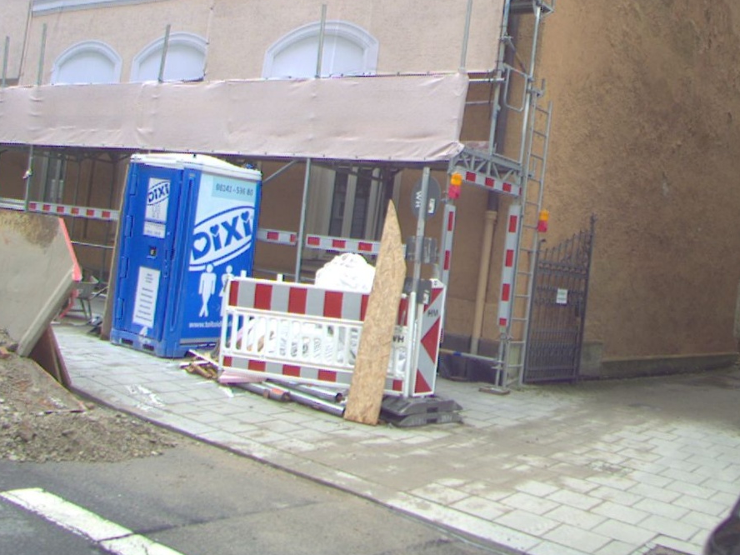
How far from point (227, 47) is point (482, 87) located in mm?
3837

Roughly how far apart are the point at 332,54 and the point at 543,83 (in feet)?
9.21

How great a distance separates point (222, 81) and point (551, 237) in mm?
4855

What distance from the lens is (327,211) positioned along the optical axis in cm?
1293

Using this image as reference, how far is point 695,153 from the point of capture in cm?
1508

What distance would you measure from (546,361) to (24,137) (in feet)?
30.0

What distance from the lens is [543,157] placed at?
10458 mm

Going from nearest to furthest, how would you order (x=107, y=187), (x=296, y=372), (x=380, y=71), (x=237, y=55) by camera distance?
(x=296, y=372)
(x=380, y=71)
(x=237, y=55)
(x=107, y=187)

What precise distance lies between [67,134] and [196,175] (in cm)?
486

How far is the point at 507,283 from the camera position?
979 cm

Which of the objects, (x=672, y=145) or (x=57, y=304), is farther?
(x=672, y=145)

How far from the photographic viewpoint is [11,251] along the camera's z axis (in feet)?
26.3

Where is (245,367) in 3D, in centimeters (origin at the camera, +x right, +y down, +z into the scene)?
(-124, 89, 855)

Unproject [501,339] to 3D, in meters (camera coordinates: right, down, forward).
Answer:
(1.69, 0.76, 10.38)

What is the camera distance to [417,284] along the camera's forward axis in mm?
11512

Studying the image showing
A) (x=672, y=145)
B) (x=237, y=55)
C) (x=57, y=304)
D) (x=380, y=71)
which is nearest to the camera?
(x=57, y=304)

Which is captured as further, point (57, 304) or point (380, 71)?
point (380, 71)

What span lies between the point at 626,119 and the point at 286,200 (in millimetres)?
5516

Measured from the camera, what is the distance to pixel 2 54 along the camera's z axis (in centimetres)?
1621

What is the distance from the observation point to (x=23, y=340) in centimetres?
763

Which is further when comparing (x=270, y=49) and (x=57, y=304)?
(x=270, y=49)

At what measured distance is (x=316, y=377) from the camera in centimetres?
822

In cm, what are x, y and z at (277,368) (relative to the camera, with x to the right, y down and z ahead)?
(-91, 88, 840)
